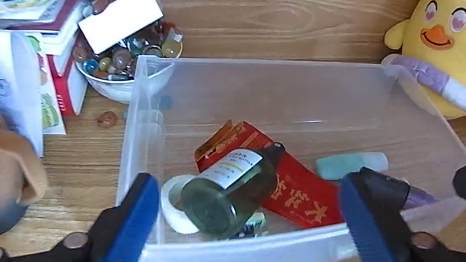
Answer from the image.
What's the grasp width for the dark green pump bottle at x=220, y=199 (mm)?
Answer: 37 millimetres
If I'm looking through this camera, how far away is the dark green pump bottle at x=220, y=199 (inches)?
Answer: 6.5 inches
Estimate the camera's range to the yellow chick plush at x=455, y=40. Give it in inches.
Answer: 11.4 inches
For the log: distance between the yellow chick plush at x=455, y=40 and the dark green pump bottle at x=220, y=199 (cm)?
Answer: 29.9 centimetres
